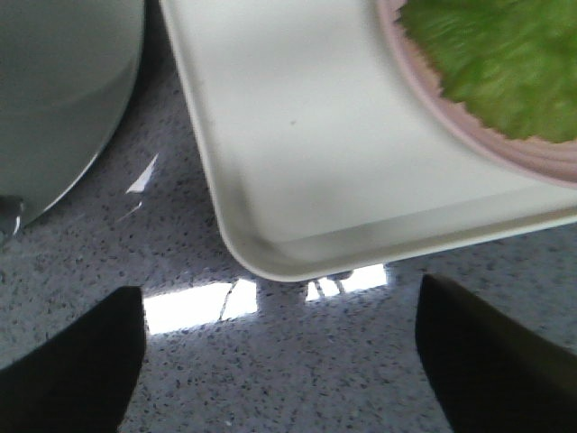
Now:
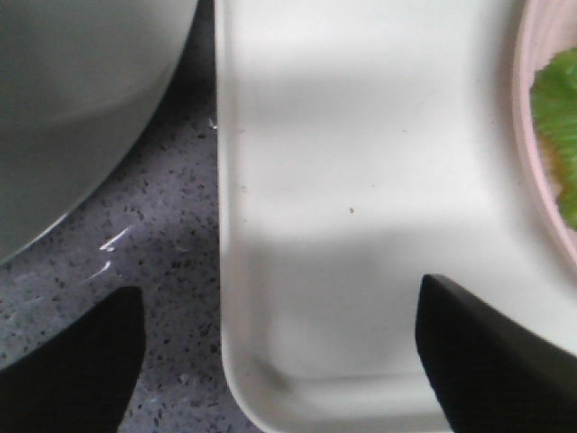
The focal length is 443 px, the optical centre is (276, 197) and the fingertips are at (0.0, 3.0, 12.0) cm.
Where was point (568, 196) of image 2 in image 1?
[448, 79]
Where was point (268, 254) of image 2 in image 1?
[241, 165]
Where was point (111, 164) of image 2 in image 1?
[114, 120]
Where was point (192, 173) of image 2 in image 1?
[175, 119]
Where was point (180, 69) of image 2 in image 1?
[146, 48]
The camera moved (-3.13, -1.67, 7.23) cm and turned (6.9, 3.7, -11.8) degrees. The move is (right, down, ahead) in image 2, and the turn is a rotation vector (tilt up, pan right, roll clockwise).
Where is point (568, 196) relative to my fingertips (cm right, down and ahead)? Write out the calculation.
In image 1: (448, 79)
Lens distortion: small
Without the rotation = (448, 79) rotated by (-6.9, -3.7, 11.8) degrees = (427, 169)
Parallax in x = 427 − 568 = -141 px
Pixels from centre = 427 − 276 = 151 px
Depth = (focal length × move right − pixels from centre × move ahead) ÷ parallax = (443 × (-3.13) − 151 × 7.23) ÷ (-141) = (-1386.59 − 1091.73) ÷ (-141) = -2478.32 ÷ (-141) = 17.6 cm
Right of the camera = (x − centre x) × depth ÷ focal length = (568 − 276) × 17.6 ÷ 443 = 11.6 cm
Down from the camera = (y − centre y) × depth ÷ focal length = (196 − 197) × 17.6 ÷ 443 = 0.0 cm
Offset = (right, down, depth) − fingertips = (11.6, 0.0, 17.6) − (0.0, 3.0, 12.0) = (11.6, -3.0, 5.6) cm
Between the fingers? no
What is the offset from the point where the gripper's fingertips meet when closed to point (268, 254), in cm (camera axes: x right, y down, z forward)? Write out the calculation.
In image 1: (241, 165)
Lens distortion: small
Without the rotation = (241, 165) rotated by (-6.9, -3.7, 11.8) degrees = (214, 209)
Parallax in x = 214 − 268 = -54 px
Pixels from centre = 214 − 276 = -62 px
Depth = (focal length × move right − pixels from centre × move ahead) ÷ parallax = (443 × (-3.13) − (-62) × 7.23) ÷ (-54) = (-1386.59 − (-448.26)) ÷ (-54) = -938.33 ÷ (-54) = 17.4 cm
Right of the camera = (x − centre x) × depth ÷ focal length = (268 − 276) × 17.4 ÷ 443 = -0.3 cm
Down from the camera = (y − centre y) × depth ÷ focal length = (254 − 197) × 17.4 ÷ 443 = 2.2 cm
Offset = (right, down, depth) − fingertips = (-0.3, 2.2, 17.4) − (0.0, 3.0, 12.0) = (-0.3, -0.8, 5.4) cm
Between the fingers? no
